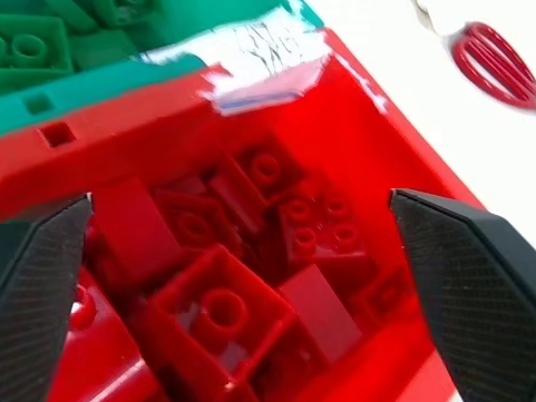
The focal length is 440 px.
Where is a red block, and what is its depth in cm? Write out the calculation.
Pixel: (137, 236)
Opposite edges: (108, 187), (160, 276)
Size in pixels = sqrt((160 - 108)^2 + (276 - 187)^2) = 103 px
True size: about 3.2 cm
Distance = focal length * true size / size in pixels = 440 * 3.2 / 103 = 13.7 cm
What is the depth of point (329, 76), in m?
0.179
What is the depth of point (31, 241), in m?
0.069
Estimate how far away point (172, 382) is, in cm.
12.9
